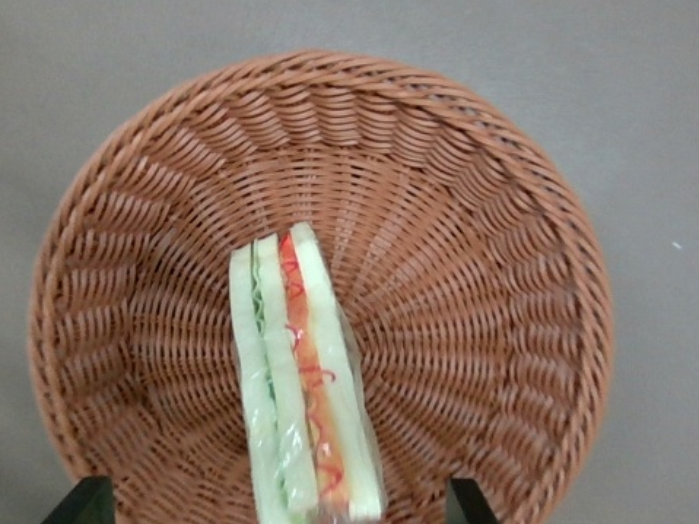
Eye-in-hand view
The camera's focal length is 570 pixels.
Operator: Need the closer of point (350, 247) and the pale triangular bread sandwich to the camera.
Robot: The pale triangular bread sandwich
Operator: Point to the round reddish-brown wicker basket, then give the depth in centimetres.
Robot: (469, 240), 31.7 cm
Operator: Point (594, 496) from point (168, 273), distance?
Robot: 29.2 cm
